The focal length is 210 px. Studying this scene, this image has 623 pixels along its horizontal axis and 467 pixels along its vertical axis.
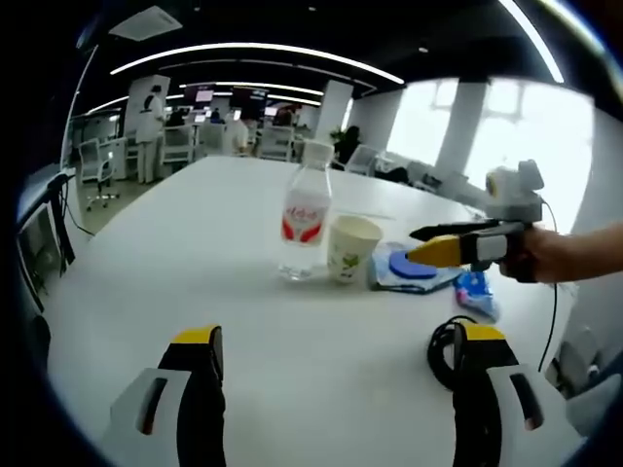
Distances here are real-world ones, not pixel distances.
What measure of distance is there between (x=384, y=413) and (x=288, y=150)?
3.268 metres

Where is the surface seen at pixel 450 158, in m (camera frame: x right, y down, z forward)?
(1.802, -1.244, 2.590)

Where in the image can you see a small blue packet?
[474,291]

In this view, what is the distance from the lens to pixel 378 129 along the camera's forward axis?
440.7 cm

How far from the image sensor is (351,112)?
205.71 inches

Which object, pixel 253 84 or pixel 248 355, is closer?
pixel 248 355

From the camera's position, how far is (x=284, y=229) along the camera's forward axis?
0.238 m

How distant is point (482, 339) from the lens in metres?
0.069

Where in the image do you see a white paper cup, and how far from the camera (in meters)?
(350,250), 0.260 meters

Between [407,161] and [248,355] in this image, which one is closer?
[248,355]

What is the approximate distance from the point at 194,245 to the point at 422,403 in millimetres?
375

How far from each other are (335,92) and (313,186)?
569.5 centimetres

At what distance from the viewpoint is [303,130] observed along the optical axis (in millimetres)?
4742

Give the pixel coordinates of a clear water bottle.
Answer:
(305,218)

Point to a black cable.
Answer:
(443, 345)

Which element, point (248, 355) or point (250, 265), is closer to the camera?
point (248, 355)

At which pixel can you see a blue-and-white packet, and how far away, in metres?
(384,275), 0.316 metres

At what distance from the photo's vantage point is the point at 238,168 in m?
0.725

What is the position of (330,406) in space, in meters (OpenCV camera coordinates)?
(-0.001, 0.146, 0.138)

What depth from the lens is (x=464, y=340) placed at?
74 mm

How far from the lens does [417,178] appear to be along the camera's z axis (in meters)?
2.663

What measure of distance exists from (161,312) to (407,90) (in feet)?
16.634

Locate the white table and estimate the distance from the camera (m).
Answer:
(195, 254), 0.262 m
